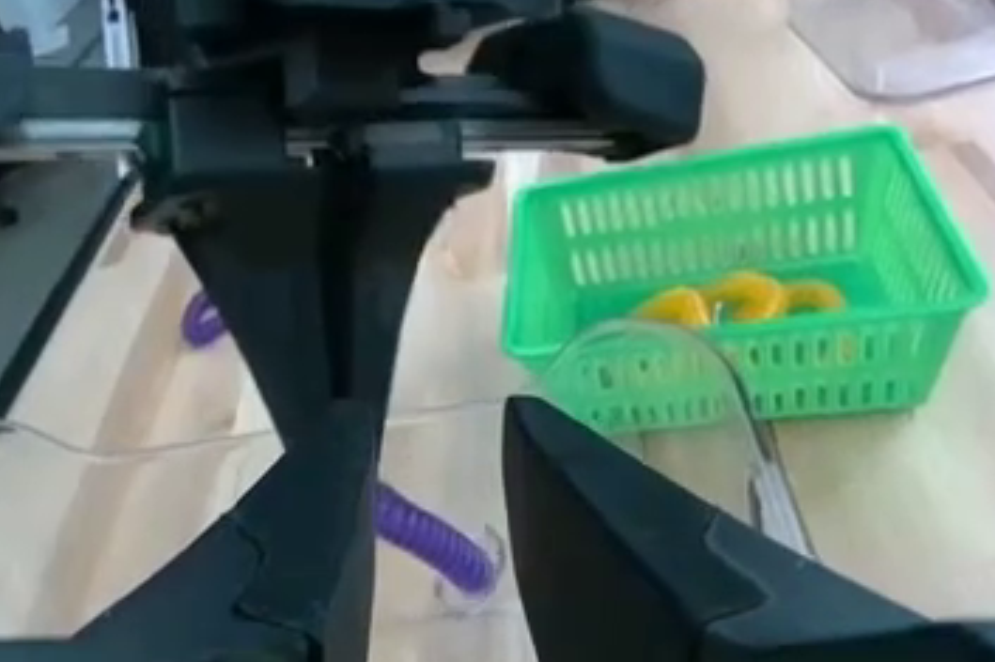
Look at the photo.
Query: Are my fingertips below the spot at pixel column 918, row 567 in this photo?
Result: No.
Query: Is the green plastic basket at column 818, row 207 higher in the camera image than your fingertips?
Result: Yes.
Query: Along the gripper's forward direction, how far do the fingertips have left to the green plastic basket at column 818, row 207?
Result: About 26.9 cm along the axis.
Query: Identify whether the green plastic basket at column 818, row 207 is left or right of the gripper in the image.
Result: Right, I think.
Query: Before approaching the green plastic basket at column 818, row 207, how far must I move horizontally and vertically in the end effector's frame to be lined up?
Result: Move 17.4 cm to the right and 4.5 cm down.
